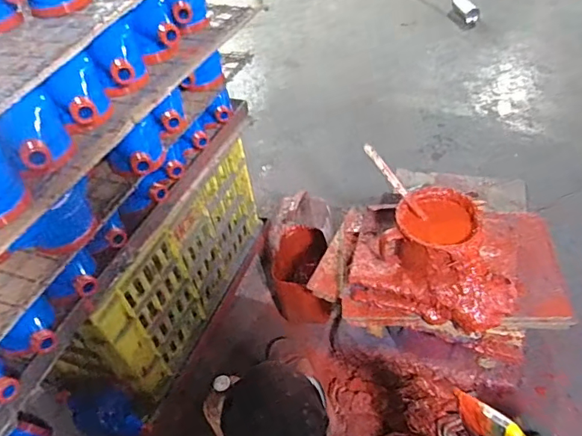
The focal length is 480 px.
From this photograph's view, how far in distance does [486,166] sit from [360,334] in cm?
96.7

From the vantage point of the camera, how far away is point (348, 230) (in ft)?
3.347

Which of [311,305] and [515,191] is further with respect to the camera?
[515,191]

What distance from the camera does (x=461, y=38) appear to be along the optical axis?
7.150 feet

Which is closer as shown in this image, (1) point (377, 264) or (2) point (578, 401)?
(1) point (377, 264)

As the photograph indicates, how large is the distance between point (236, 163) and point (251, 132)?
31.65 inches

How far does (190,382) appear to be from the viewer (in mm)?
1029

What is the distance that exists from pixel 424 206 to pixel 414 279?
0.161 metres

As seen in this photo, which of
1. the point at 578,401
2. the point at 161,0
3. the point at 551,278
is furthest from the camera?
the point at 578,401

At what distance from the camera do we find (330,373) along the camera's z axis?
1118 millimetres

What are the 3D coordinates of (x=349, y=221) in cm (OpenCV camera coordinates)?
(13.1, 0.8, 104.0)

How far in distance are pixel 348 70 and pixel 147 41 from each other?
175.4 cm

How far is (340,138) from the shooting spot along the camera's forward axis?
5.880 feet

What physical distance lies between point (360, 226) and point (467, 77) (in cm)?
139.7

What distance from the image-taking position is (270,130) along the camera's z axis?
1868mm

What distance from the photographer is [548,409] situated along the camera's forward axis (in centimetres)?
95.3

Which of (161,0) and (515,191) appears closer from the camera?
(161,0)

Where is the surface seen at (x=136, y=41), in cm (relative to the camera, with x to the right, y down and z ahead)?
(-20.9, -24.1, 70.7)

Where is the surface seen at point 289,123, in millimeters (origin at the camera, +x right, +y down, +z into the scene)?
(2, -349, 1844)

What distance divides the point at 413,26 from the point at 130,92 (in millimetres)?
2039

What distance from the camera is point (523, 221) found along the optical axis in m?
0.963

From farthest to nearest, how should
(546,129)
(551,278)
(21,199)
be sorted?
(546,129), (551,278), (21,199)

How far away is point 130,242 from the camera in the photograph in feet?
2.481
